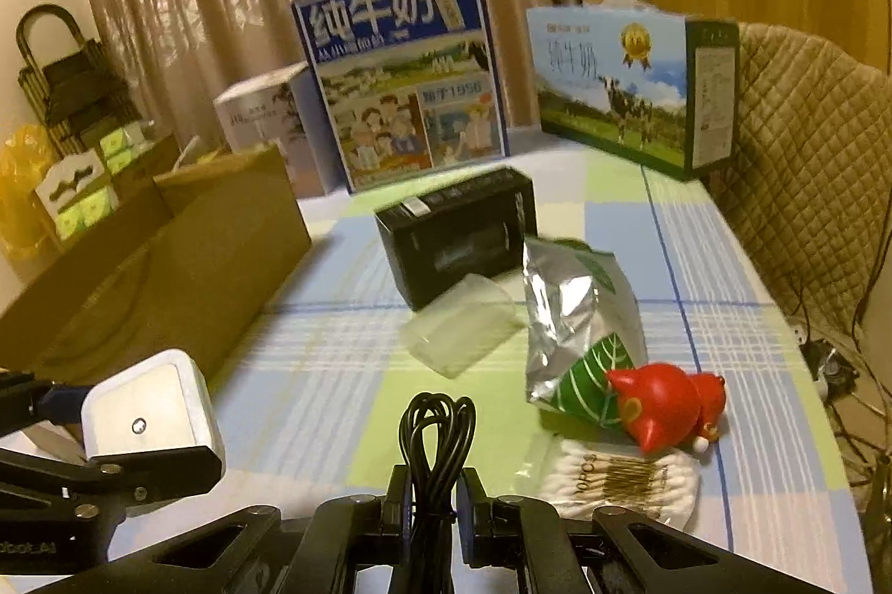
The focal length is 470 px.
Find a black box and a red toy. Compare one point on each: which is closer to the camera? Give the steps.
Black box: pixel (456, 230), depth: about 35.4 cm
Red toy: pixel (667, 407), depth: about 21.3 cm
Compare the depths: 21.3 < 35.4
Closer to the camera: red toy
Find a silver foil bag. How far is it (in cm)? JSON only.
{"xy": [584, 320], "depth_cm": 27.8}
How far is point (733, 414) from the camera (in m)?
0.249
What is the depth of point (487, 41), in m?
0.467
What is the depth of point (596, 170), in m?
0.520
